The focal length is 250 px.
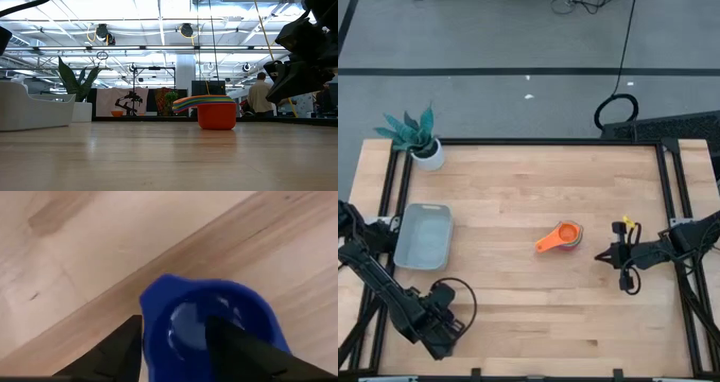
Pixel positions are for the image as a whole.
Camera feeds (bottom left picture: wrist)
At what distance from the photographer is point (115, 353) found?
68 millimetres

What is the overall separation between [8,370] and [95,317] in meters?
0.062

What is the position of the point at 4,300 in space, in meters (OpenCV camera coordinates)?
(-0.084, 0.007, 0.117)

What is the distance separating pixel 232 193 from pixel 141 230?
0.136 ft

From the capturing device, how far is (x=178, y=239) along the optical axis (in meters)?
0.110

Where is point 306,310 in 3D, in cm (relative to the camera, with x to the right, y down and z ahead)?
(6.5, 1.2, 12.0)

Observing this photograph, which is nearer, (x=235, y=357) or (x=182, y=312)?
(x=235, y=357)

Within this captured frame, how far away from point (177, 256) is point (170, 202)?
2.4cm

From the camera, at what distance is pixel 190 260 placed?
0.113 meters

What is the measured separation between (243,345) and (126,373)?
3.6cm

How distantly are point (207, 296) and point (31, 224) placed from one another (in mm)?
86

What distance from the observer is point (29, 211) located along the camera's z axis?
0.105m

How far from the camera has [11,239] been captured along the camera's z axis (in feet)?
0.357

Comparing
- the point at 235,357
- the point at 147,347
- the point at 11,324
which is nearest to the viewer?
the point at 235,357

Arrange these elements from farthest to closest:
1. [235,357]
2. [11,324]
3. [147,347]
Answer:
[11,324] → [147,347] → [235,357]

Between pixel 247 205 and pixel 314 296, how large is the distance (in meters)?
0.053

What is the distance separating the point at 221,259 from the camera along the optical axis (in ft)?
0.370

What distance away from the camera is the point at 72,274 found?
0.114 metres

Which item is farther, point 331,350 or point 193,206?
point 331,350

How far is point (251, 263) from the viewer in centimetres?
11.3

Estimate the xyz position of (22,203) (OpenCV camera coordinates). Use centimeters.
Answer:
(-6.6, -3.7, 10.4)

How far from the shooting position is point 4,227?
10.7cm

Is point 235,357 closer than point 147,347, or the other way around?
point 235,357
